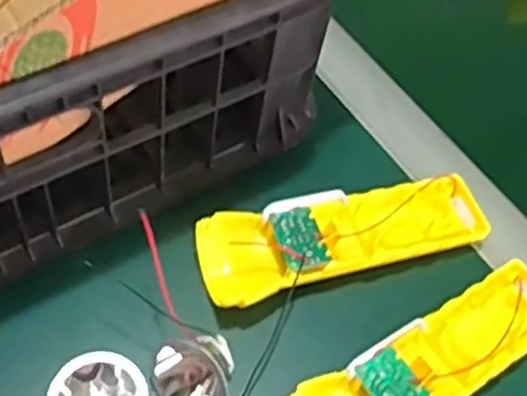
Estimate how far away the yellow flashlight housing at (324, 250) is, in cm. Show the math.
Edges: (199, 272), (472, 195)
Real size ≈ 15.9 cm
Size in the image = sqrt((472 - 199)^2 + (272 - 195)^2) = 284 px
Focal length ≈ 740 px
Distance from the camera = focal length * real size / size in the image = 740 * 15.9 / 284 = 41.4 cm
